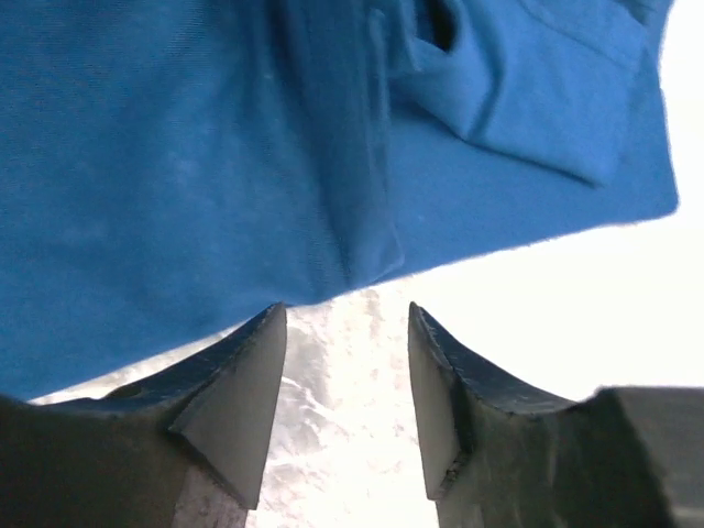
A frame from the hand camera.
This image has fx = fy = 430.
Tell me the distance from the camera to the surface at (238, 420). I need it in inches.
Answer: 3.7 inches.
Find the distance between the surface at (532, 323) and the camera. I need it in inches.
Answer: 11.6 inches.
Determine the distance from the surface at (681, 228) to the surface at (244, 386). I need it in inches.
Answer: 14.9 inches.
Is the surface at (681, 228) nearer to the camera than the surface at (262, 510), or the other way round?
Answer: The surface at (262, 510).
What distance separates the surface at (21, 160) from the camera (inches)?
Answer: 5.5 inches.
